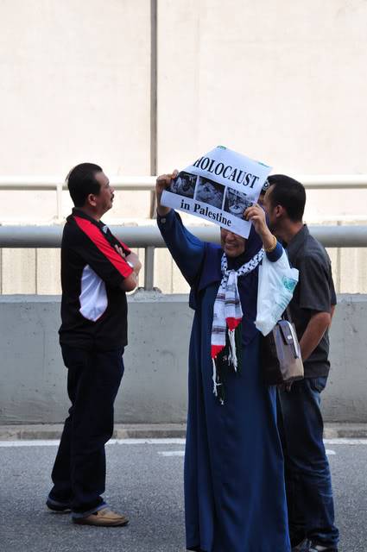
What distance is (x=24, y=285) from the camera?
1948 cm

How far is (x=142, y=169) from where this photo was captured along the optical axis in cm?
3244

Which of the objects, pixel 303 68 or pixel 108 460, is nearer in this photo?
pixel 108 460

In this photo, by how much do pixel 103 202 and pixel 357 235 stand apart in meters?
4.27

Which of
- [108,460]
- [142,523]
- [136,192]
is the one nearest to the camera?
[142,523]

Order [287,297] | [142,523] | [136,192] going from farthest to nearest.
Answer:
[136,192]
[142,523]
[287,297]

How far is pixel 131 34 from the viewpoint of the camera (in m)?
32.1

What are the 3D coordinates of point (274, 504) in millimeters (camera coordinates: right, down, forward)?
(376, 951, 9203)

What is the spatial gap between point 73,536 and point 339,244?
16.6 feet

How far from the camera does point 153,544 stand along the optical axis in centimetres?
1053

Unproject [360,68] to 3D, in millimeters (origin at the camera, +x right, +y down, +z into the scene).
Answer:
(2611, -3063, 32719)

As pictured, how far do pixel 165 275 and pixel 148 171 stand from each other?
13.3m

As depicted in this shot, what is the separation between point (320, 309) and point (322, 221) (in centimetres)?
1690

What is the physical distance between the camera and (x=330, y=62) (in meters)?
32.6

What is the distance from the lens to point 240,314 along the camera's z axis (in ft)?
30.0

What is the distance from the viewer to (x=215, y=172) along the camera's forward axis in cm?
906

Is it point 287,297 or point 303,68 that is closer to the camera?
point 287,297

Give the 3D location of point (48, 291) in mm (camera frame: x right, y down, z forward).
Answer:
(-1201, 135, 19781)

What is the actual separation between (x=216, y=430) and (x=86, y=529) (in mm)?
2025

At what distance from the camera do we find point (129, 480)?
13023 millimetres

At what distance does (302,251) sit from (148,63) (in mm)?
22627

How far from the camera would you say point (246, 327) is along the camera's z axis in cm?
924
